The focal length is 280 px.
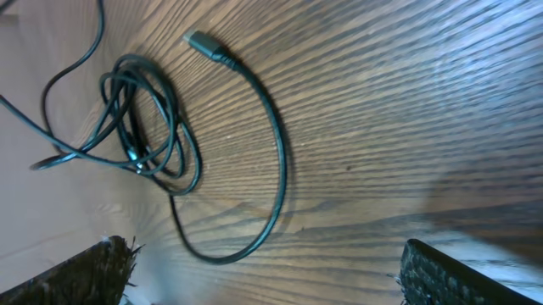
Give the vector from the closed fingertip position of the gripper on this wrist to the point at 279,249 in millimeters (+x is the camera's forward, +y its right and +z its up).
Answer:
(86, 7, -30)

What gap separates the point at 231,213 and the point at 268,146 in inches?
3.05

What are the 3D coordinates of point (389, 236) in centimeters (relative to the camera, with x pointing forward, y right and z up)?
(12.1, 5.3, -3.8)

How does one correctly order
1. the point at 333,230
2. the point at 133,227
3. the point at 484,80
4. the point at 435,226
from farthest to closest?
the point at 133,227
the point at 333,230
the point at 435,226
the point at 484,80

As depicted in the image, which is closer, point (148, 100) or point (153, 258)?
point (148, 100)

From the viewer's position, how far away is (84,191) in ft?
2.418

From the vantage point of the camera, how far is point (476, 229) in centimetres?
9.5

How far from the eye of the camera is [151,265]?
0.436m

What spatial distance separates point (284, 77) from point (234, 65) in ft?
0.110

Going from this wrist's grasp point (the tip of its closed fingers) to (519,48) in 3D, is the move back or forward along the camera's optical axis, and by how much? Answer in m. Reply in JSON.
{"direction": "back", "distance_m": 0.019}

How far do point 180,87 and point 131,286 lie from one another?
0.589 meters

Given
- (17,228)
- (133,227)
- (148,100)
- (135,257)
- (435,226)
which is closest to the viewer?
(435,226)

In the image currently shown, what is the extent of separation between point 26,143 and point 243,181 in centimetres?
86.4

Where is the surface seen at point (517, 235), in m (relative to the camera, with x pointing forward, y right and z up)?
(0.088, 0.080, -0.027)

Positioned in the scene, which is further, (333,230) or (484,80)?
(333,230)

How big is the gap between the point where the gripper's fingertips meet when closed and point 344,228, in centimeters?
5.7

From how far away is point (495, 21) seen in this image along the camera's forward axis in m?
0.078

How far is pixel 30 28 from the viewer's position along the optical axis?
0.651 meters

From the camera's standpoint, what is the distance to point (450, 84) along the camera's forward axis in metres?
0.089

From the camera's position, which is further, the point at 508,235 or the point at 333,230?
the point at 333,230

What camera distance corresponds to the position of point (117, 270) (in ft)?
0.283

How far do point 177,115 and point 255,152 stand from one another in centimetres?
9.0

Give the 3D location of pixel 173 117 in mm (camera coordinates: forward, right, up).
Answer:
(219, -76, 27)

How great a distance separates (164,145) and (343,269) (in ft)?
0.592

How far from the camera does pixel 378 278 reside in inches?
5.12

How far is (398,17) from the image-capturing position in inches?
3.73

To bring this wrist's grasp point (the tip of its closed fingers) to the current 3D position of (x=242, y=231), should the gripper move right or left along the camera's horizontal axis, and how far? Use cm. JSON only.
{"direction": "left", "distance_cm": 2.0}
